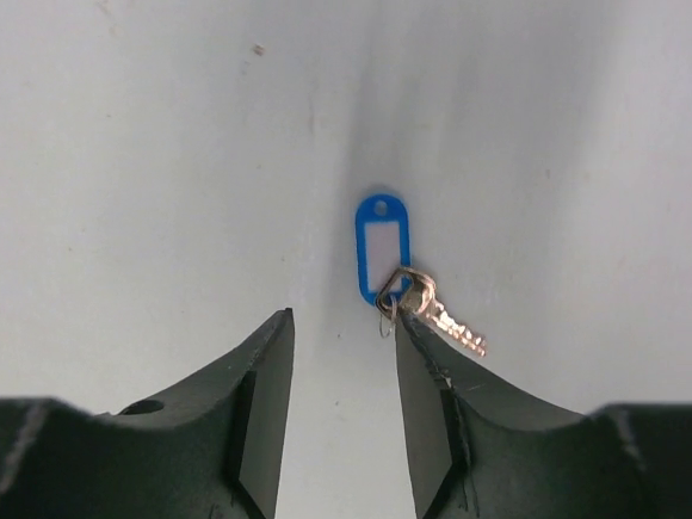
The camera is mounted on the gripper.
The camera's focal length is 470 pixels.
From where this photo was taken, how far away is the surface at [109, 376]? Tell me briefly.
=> Looks like 237 millimeters.
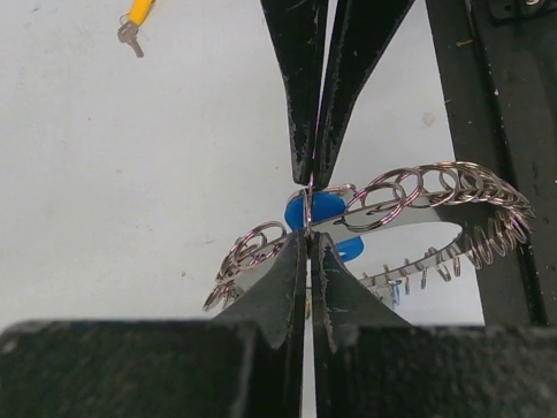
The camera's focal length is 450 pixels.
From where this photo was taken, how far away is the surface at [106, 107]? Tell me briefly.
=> Looks like 500 millimeters.
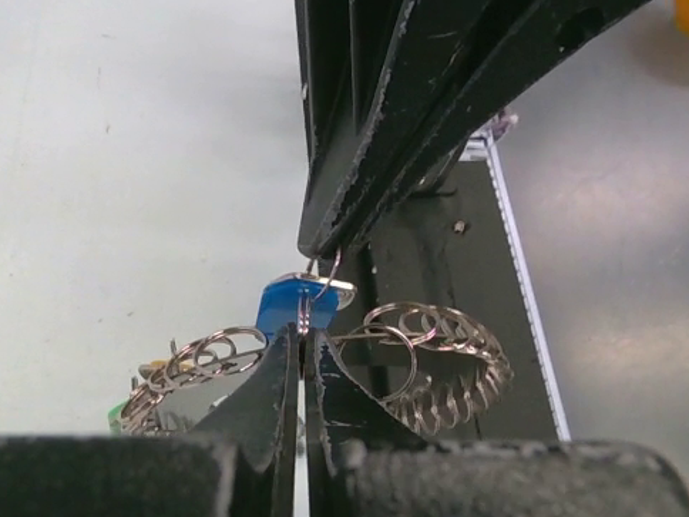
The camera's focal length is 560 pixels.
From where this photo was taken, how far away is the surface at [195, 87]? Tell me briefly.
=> Looks like 481 millimeters.
